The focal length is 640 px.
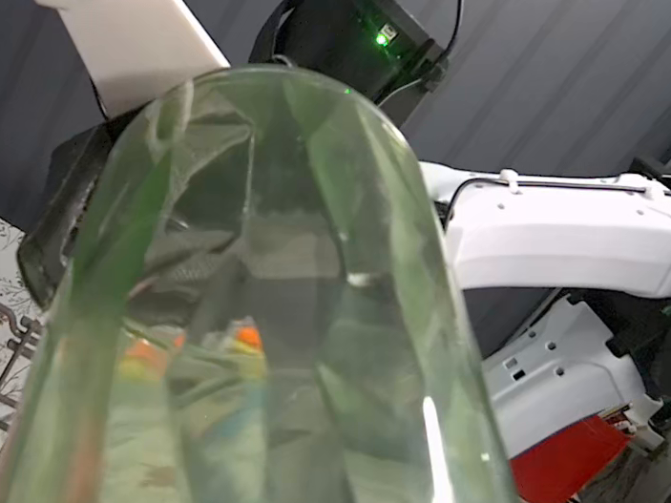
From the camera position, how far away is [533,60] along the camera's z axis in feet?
2.264

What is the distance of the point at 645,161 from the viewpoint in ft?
2.466

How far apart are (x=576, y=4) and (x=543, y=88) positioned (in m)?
0.084

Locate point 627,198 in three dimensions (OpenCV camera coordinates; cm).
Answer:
(17.4, -3.3, 41.7)

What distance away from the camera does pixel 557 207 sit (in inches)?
15.21

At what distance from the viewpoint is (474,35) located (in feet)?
2.203

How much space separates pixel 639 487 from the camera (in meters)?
1.573

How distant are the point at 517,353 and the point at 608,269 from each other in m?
0.107

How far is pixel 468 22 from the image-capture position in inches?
26.18

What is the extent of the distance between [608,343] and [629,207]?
3.87 inches

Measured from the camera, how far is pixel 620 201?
41.0 centimetres

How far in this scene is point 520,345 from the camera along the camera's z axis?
493mm

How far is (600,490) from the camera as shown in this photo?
1.642 metres

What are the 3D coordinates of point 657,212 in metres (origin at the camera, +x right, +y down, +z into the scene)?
(0.187, -0.024, 0.410)

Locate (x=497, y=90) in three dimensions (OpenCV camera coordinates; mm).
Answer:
(168, -163, 701)
